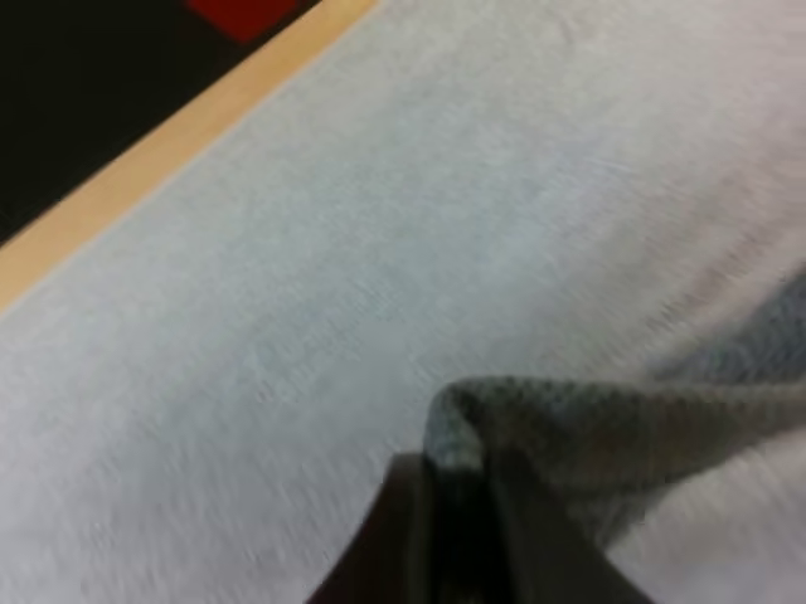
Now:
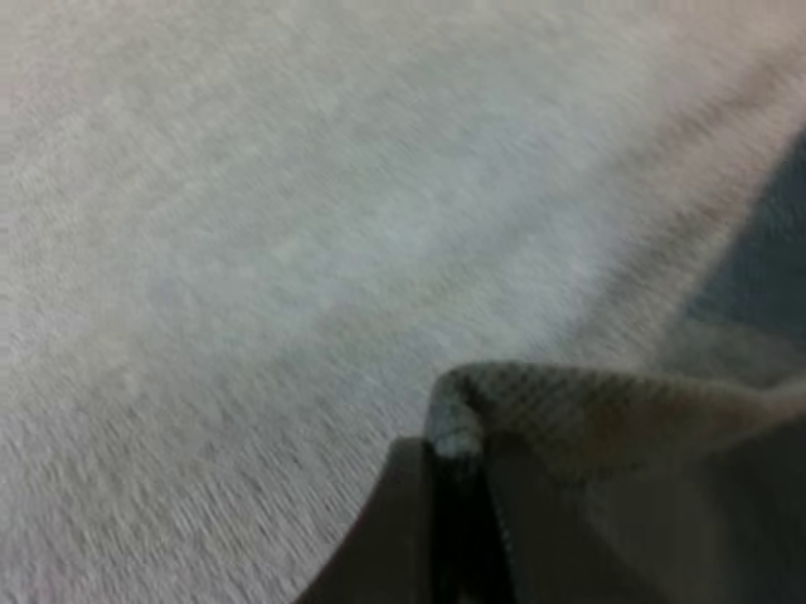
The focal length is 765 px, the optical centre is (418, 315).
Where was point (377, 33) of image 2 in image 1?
[432, 318]
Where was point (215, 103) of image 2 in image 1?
[333, 388]
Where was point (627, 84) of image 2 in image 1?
[613, 330]
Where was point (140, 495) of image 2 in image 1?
out of view
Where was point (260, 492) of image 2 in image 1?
out of view
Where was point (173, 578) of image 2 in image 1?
out of view
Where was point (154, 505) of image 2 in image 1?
out of view
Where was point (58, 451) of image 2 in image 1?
out of view
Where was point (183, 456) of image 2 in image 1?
out of view
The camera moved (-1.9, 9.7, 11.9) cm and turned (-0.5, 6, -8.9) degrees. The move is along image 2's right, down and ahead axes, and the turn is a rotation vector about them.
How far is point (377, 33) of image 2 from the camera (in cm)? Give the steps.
In image 1: (432, 318)
Lens distortion: small
Corrected for the turn = (432, 318) rotated by (0.5, -6, 8.9) degrees = (352, 307)
Disparity in y = 307 - 33 = 274 px
Pixels from centre = 307 - 315 = -8 px
Depth = (focal length · move down - pixels from centre · move ahead) / disparity = (765 · 9.7 - (-8) · 11.9) / 274 = (7420.5 - (-95.2)) / 274 = 7515.7 / 274 = 27.4 cm
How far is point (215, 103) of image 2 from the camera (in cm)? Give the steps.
In image 1: (333, 388)
Lens distortion: small
Corrected for the turn = (333, 388) rotated by (0.5, -6, 8.9) degrees = (241, 362)
Disparity in y = 362 - 103 = 259 px
Pixels from centre = 362 - 315 = 47 px
Depth = (focal length · move down - pixels from centre · move ahead) / disparity = (765 · 9.7 - 47 · 11.9) / 259 = (7420.5 - 559.3) / 259 = 6861.2 / 259 = 26.5 cm
